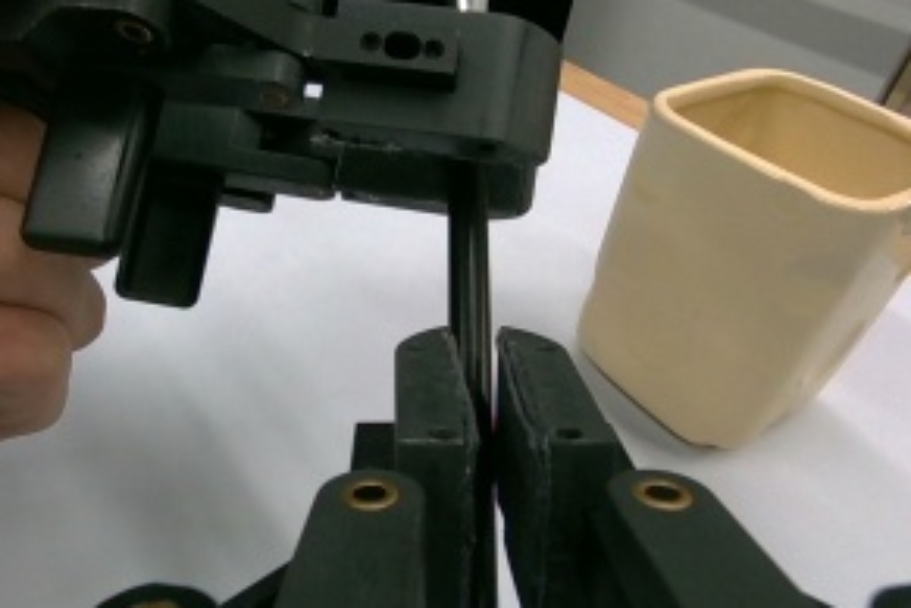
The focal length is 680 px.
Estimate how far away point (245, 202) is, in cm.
16.7
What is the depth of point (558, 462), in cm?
7.5
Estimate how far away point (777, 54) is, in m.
1.304
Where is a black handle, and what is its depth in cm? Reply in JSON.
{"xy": [471, 283], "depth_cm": 10.8}
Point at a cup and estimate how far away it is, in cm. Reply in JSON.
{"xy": [768, 252], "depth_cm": 19.4}
